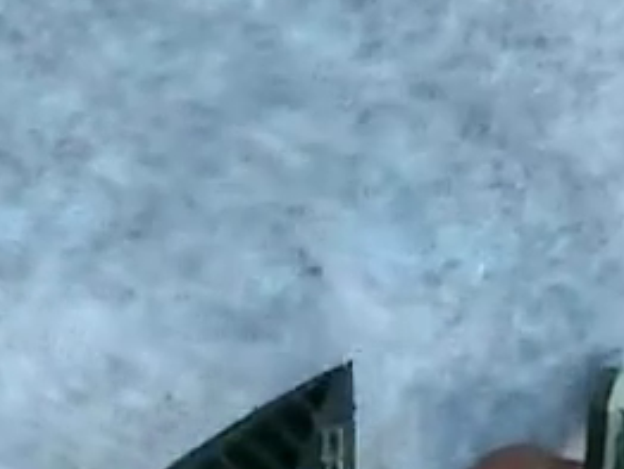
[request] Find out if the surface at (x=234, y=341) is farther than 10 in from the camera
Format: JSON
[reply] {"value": false}
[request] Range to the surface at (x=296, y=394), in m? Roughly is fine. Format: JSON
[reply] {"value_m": 0.12}
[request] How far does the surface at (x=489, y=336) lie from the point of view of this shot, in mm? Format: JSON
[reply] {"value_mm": 121}
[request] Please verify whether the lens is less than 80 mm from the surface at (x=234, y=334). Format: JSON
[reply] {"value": false}
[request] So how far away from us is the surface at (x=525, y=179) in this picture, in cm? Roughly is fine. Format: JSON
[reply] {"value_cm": 11}
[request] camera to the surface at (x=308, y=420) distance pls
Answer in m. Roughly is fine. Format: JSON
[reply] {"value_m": 0.12}
